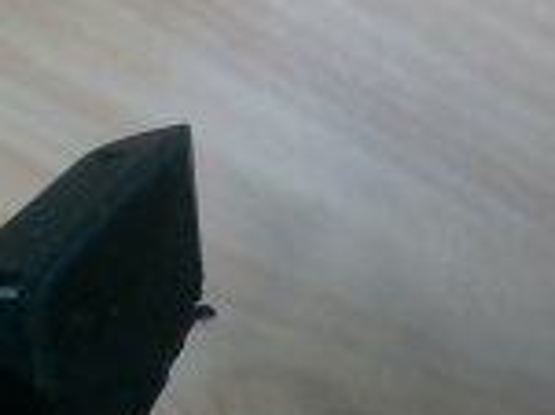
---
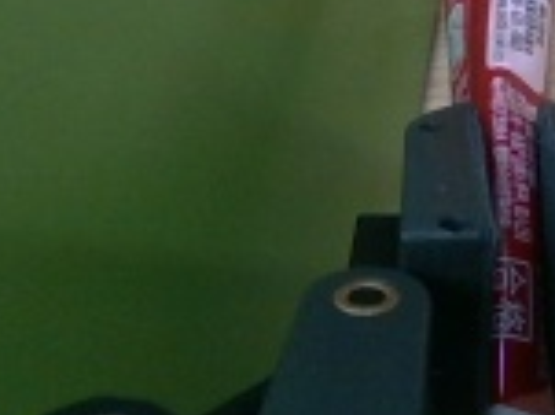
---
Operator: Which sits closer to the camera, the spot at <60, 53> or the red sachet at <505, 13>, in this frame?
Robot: spot at <60, 53>
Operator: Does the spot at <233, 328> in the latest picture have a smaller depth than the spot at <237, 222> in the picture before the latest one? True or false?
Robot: true
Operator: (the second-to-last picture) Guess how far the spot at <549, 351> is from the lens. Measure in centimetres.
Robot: 12.0
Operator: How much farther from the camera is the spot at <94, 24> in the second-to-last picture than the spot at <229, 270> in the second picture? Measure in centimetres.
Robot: 6.3
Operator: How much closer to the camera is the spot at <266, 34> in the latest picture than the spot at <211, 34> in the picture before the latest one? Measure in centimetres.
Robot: 4.8
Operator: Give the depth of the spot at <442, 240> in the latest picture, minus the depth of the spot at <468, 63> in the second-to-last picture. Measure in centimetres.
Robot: -6.9
